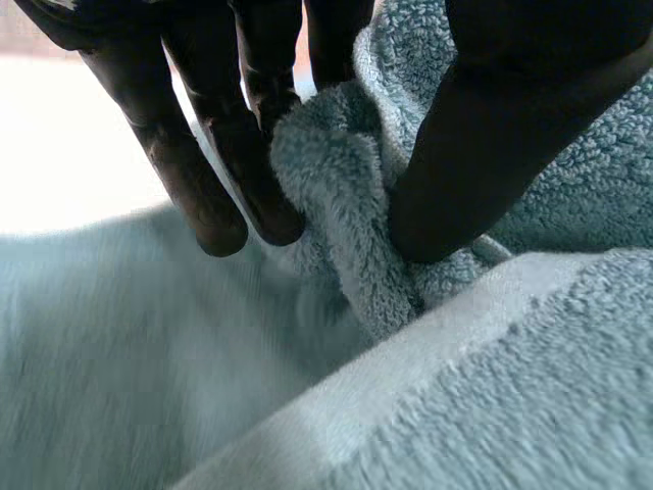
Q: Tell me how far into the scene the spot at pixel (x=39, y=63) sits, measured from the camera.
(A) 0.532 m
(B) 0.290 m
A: (A) 0.532 m
